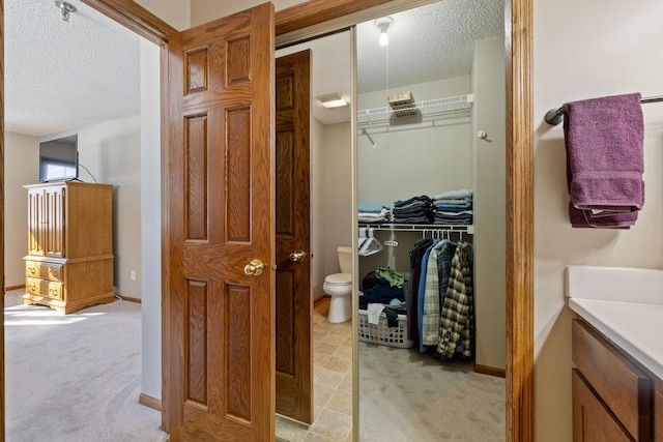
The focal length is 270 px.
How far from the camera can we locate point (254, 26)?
1.21m

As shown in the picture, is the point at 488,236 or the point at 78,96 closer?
the point at 488,236

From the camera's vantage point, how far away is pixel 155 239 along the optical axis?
5.19 ft

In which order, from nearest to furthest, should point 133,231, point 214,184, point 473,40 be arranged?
1. point 214,184
2. point 473,40
3. point 133,231

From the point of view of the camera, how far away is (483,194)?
2.05 meters

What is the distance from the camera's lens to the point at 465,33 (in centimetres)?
196

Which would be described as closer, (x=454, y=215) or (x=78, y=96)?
(x=454, y=215)

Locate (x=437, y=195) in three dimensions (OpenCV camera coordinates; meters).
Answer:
(1.04, -0.25, 2.66)

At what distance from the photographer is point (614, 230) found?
2.81ft

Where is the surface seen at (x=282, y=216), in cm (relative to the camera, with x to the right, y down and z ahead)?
(-29, -2, 158)

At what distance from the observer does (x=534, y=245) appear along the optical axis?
3.02 feet

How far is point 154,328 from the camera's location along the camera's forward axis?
161cm

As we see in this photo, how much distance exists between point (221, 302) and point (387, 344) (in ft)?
5.38

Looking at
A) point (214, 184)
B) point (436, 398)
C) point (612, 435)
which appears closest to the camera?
point (612, 435)

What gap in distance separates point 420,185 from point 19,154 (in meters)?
6.22

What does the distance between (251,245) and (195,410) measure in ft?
3.01

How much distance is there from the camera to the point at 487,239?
6.62ft

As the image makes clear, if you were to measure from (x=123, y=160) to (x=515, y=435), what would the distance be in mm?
5024

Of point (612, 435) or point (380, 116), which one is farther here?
point (380, 116)

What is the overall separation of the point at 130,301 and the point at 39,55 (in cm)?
305

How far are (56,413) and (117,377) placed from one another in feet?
1.28

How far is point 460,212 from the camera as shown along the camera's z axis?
234 cm

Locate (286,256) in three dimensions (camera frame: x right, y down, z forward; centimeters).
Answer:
(-26, 20, 155)
